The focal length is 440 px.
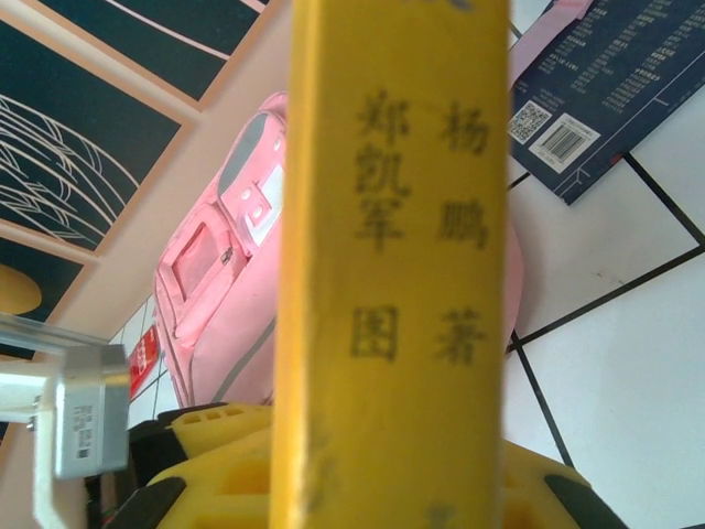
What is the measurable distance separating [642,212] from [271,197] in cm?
29.3

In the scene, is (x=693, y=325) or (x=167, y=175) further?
(x=167, y=175)

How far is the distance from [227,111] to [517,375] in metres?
0.499

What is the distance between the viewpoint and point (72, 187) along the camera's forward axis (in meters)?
0.631

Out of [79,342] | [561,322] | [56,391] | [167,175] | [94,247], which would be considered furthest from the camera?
[79,342]

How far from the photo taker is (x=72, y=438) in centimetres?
15.6

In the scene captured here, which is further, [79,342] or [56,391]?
[79,342]

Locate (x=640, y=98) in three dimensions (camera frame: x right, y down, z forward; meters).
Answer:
(0.159, -0.094, 0.237)

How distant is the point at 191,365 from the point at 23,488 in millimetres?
597

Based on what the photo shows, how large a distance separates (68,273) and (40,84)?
35.8 centimetres

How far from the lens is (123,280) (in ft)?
2.589

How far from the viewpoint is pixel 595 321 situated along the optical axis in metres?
0.220

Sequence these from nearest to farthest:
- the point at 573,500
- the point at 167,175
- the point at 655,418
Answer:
the point at 573,500, the point at 655,418, the point at 167,175

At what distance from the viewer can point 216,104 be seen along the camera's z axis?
0.564m

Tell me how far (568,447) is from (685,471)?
45 millimetres

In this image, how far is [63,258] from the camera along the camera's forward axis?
0.733m

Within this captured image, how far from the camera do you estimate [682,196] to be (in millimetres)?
211

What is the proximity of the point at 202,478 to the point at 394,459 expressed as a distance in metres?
0.036

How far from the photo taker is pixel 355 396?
1.81 inches

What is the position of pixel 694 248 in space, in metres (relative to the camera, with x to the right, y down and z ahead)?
(0.159, -0.010, 0.200)

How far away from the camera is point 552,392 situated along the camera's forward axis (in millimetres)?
223

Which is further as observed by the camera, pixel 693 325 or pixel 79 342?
pixel 79 342

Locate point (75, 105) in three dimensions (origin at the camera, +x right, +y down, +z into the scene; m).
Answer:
(-0.348, -0.206, 0.542)
